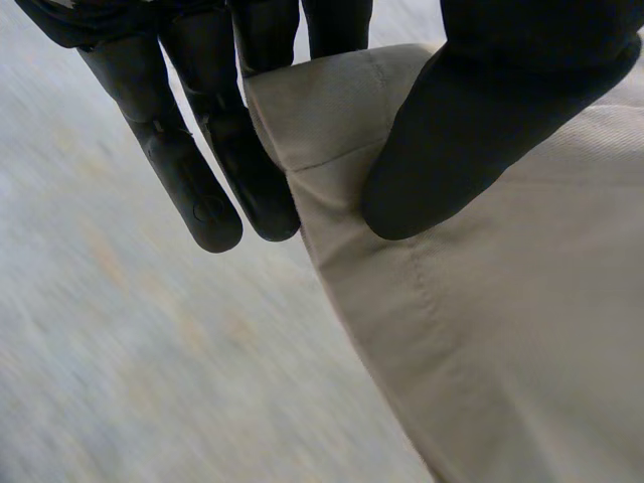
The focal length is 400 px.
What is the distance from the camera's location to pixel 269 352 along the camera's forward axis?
0.504 metres

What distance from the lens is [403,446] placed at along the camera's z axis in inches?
19.62

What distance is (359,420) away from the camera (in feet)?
1.636

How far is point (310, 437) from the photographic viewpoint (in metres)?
0.486

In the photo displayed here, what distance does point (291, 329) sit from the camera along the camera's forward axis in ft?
1.686

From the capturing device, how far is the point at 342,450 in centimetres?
48.8

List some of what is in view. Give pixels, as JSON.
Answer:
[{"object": "cloth", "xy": [483, 302]}]

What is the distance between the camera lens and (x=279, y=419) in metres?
0.487

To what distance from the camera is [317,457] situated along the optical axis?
1.580 feet
